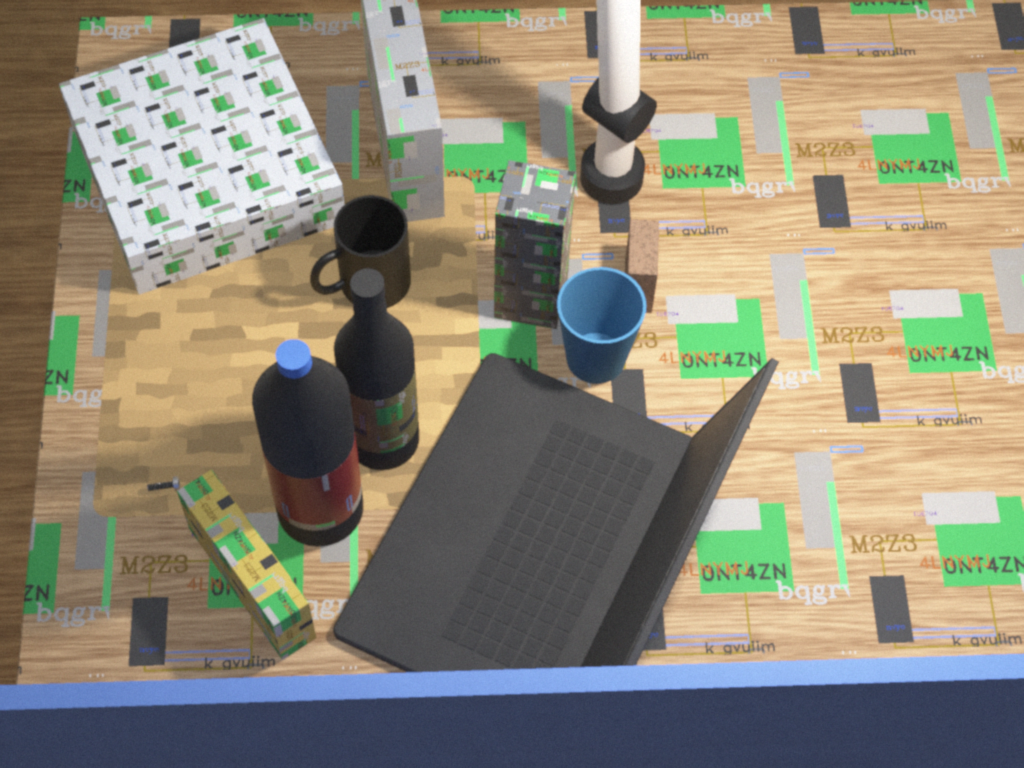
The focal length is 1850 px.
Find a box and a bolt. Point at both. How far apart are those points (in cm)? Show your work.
Box: at (247, 564), depth ≈ 173.6 cm
Bolt: at (165, 485), depth ≈ 186.4 cm
Difference in the image plane ≈ 12.1 cm
Depth difference = 186.4 − 173.6 = 12.8 cm
Straight-line distance = √(difference in the image plane² + depth difference²) = √(12.1² + 12.8²) = 17.6 cm
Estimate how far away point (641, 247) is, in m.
1.931
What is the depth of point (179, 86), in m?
2.026
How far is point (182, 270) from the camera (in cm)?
197.9
